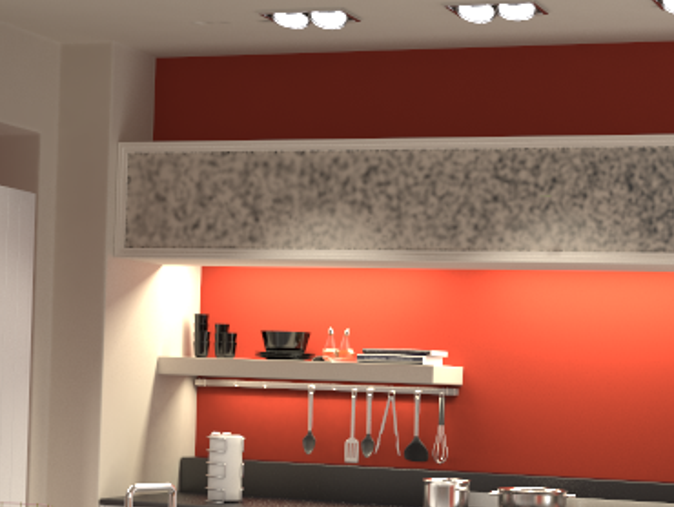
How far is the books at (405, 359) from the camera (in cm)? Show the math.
Edges: (358, 356), (444, 358)
Actual size ≈ 38.6 cm
Size in the image = √((444 - 358)² + (358 - 356)²) = 86 px
Focal length ≈ 1620 px
Depth = focal length × actual size / size in the image = 1620 × 38.6 / 86 = 727.1 cm
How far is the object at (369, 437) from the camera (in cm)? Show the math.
Edges: (369, 388), (368, 457)
Actual size ≈ 32.2 cm
Size in the image = √((369 - 368)² + (457 - 388)²) = 69 px
Depth = focal length × actual size / size in the image = 1620 × 32.2 / 69 = 756.0 cm
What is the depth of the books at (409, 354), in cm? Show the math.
Edges: (360, 353), (446, 357)
Actual size ≈ 38.9 cm
Size in the image = √((446 - 360)² + (357 - 353)²) = 86 px
Depth = focal length × actual size / size in the image = 1620 × 38.9 / 86 = 732.8 cm
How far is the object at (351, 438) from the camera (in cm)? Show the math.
Edges: (355, 386), (354, 464)
Actual size ≈ 36.1 cm
Size in the image = √((355 - 354)² + (464 - 386)²) = 78 px
Depth = focal length × actual size / size in the image = 1620 × 36.1 / 78 = 749.8 cm
